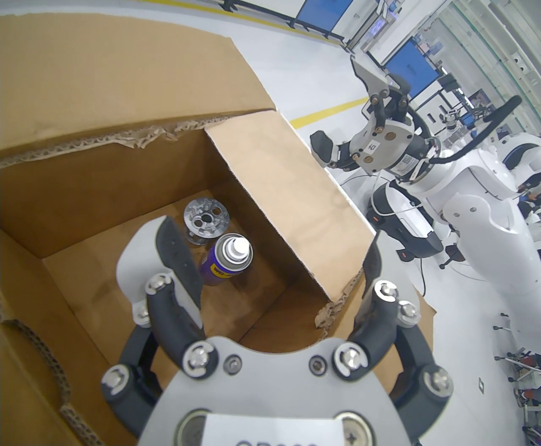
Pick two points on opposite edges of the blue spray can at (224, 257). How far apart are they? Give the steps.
Real span ~ 4.3 cm
Opposite edges: (216, 240), (233, 276)
Span in the image = sqrt((233 - 216)**2 + (276 - 240)**2) = 40 px
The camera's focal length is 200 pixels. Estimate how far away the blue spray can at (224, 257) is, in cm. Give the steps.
Depth = focal length * real span / span in the image = 200 * 4.3 / 40 = 21.5 cm
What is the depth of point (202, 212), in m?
0.265
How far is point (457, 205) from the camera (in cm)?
25.8
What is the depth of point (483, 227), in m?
0.245
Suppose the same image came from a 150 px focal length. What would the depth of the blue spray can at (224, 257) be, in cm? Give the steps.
Depth = focal length * real span / span in the image = 150 * 4.3 / 40 = 16.1 cm
